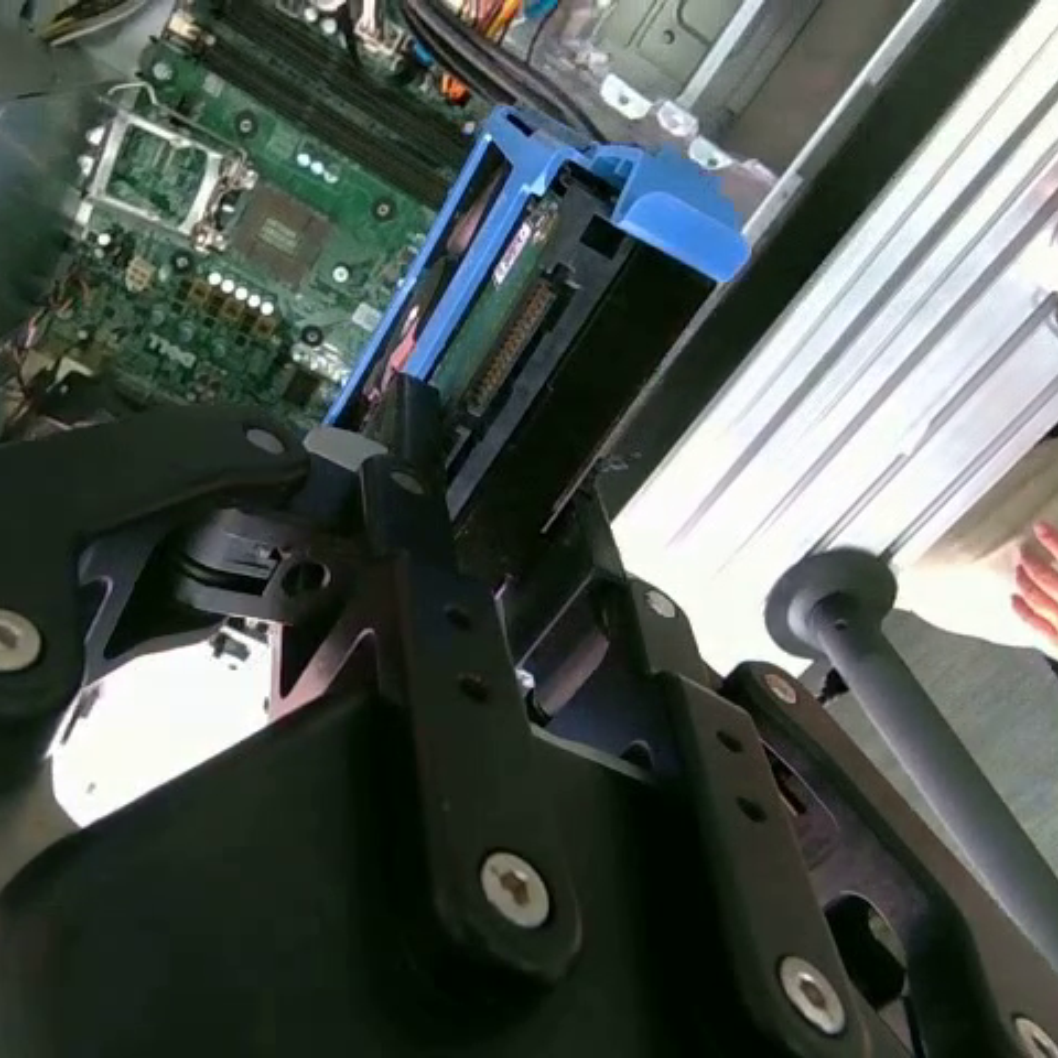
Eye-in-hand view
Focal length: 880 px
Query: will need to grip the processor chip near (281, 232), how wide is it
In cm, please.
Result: 4.2 cm.
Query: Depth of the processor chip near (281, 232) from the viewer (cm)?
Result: 43.3 cm.
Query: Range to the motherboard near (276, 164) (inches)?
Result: 16.4 in.
